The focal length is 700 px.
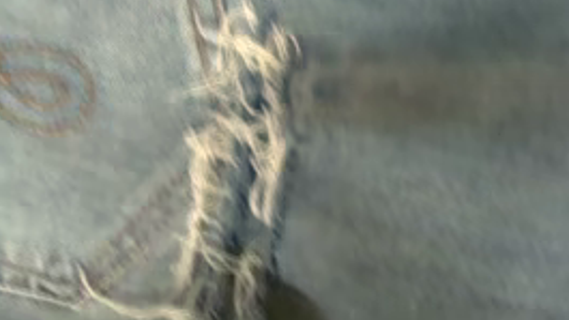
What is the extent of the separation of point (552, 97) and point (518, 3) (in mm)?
26

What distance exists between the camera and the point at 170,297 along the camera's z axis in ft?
0.642

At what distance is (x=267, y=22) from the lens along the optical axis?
7.76 inches

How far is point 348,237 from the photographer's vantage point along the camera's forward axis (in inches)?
7.70

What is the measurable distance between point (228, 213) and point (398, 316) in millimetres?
54

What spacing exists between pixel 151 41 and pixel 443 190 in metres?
0.090

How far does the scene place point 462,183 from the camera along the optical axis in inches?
7.46

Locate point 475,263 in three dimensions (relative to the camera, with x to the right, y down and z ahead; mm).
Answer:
(49, 27, 189)

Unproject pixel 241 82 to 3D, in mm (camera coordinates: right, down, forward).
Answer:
(-13, -22, 196)

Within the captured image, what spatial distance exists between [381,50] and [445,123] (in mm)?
26

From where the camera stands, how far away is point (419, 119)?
0.629 ft

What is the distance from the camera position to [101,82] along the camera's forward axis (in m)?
0.197

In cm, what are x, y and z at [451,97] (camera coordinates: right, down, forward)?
(4.4, -1.7, 19.0)

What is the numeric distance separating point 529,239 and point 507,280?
0.039ft

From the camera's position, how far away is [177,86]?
0.645ft

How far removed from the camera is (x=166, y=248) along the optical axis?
0.197 metres

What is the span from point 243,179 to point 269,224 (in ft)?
0.048

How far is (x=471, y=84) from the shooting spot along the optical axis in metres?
0.189
